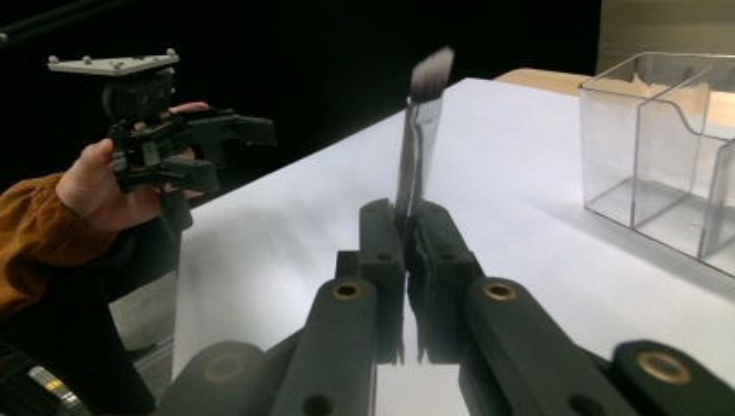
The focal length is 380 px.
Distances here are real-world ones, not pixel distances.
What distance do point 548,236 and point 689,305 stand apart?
0.301ft

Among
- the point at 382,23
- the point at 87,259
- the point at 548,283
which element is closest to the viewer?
the point at 548,283

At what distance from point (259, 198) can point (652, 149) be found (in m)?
0.423

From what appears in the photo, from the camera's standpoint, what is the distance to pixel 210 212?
52.1cm

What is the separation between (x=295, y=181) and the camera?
0.510m

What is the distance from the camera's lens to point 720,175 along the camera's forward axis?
19.0 cm

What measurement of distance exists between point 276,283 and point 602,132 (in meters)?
0.281

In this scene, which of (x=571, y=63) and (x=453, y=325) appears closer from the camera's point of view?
(x=453, y=325)

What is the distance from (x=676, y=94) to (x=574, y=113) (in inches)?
7.93

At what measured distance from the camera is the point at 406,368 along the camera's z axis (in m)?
0.233

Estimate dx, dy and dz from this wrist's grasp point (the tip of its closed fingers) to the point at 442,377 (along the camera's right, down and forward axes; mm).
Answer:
(36, 93, 107)

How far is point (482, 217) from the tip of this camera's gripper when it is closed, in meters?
0.230

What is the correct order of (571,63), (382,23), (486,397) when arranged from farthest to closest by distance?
1. (571,63)
2. (382,23)
3. (486,397)

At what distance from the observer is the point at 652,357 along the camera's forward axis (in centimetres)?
5.7

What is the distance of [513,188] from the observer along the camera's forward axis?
0.343 meters

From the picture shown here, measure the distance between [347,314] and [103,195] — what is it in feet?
1.141

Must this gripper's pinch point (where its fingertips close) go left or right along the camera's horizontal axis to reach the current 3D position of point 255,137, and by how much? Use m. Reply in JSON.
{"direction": "left", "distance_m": 0.114}

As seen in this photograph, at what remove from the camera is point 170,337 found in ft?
4.463

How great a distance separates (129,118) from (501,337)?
342 millimetres

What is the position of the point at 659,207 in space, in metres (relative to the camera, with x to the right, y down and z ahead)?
(0.181, 0.000, 0.231)

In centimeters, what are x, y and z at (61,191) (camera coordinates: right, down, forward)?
(-26.4, -1.3, 32.4)

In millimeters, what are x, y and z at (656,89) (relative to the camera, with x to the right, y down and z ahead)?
(195, -79, 251)

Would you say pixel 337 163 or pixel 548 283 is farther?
pixel 337 163

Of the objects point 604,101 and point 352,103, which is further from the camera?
point 352,103

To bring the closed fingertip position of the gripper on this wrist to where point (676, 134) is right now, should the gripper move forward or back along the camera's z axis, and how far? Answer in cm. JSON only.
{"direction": "forward", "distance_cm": 8.7}

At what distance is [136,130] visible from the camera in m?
0.311

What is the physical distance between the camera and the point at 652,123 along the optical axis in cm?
20.9
